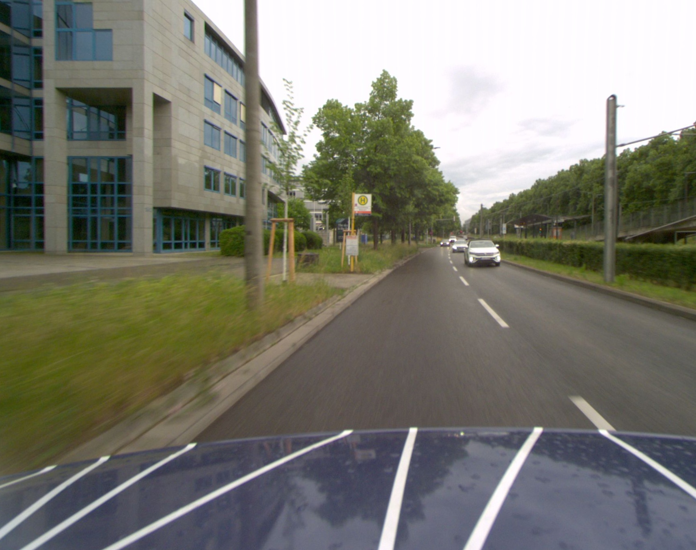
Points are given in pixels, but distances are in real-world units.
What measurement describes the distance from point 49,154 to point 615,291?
31162mm

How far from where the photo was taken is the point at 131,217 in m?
28.4

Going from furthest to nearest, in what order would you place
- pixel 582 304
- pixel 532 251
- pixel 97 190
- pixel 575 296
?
pixel 97 190
pixel 532 251
pixel 575 296
pixel 582 304

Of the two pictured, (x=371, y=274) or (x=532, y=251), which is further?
(x=532, y=251)

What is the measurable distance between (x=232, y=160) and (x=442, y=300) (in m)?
29.0

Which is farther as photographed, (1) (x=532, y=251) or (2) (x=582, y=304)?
(1) (x=532, y=251)

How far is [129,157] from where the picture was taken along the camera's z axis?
28.0m

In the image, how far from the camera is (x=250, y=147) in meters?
5.99

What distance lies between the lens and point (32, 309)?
6140 millimetres

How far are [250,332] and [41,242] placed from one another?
103 ft

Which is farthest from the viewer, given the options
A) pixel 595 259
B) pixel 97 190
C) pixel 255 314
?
pixel 97 190

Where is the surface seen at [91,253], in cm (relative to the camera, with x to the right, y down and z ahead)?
(-1663, -161, 2828)

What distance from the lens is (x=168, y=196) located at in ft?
88.5

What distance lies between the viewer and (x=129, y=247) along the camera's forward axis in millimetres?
28731

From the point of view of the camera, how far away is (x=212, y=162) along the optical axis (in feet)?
102

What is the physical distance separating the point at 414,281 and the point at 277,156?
8.17 m

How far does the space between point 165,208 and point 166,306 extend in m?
25.4

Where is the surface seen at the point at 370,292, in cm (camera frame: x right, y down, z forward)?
(85, 56, 1238)

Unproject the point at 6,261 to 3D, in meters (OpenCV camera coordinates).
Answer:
(-16.35, -0.83, 21.64)

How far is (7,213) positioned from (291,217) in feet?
164

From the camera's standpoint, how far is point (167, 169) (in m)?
26.8

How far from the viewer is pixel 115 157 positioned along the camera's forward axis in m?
28.2

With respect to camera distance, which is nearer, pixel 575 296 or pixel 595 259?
pixel 575 296
